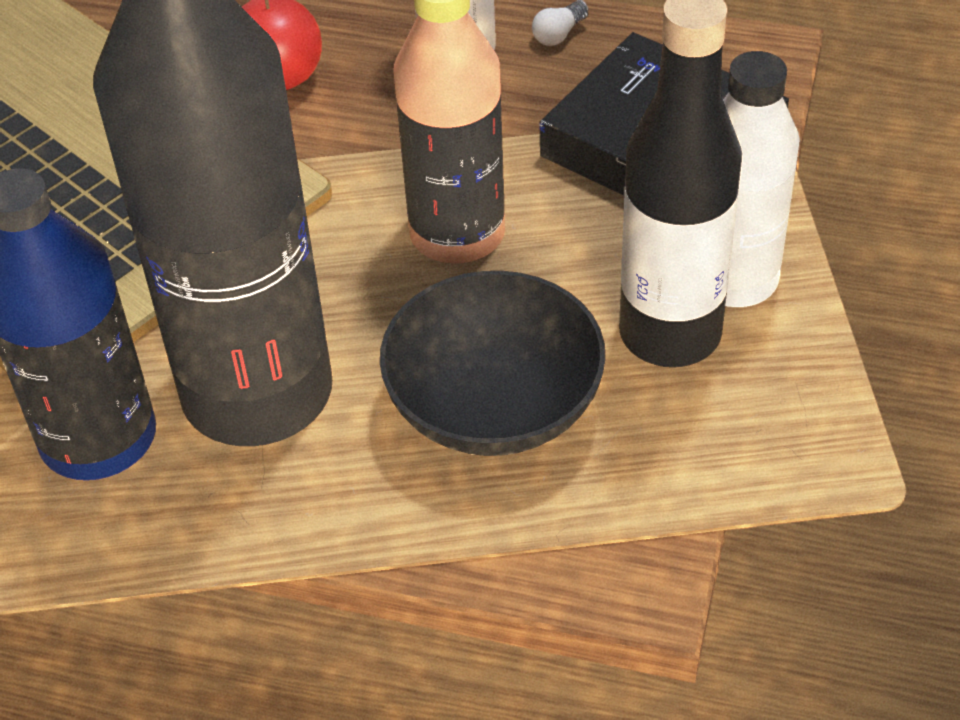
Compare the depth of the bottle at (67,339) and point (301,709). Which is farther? point (301,709)
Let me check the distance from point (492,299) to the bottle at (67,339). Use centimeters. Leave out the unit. 24.9
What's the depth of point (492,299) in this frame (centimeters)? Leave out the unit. 96.0
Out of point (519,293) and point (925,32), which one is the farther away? point (925,32)
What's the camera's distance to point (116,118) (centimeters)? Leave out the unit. 76.0
